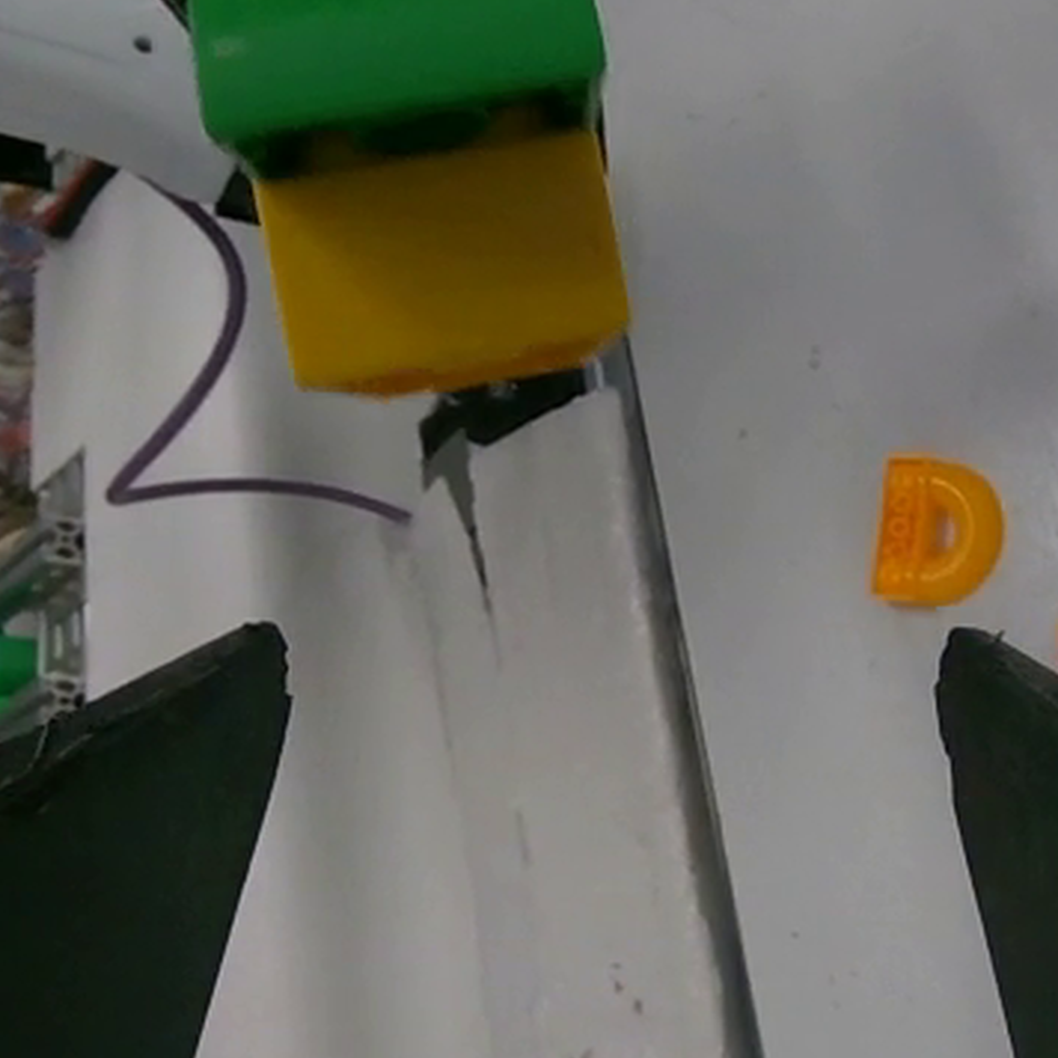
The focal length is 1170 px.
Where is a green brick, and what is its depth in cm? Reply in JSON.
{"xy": [325, 28], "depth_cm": 8.9}
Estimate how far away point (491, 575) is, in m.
0.525
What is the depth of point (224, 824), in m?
0.128
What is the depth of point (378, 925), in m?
0.557
